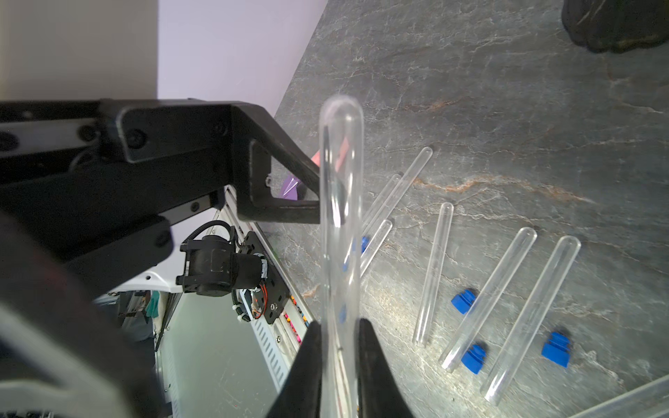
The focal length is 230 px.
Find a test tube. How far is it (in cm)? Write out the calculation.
Pixel: (486, 299)
Opposite edges: (444, 368), (530, 227)
Size in pixels = √((530 - 444)² + (368 - 227)²) = 165 px
Actual size ≈ 15.5 cm
Depth = focal length · actual size / size in pixels = 230 · 15.5 / 165 = 21.6 cm
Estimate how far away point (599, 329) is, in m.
0.18
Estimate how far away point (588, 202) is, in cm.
20.0
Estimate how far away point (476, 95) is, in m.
0.28
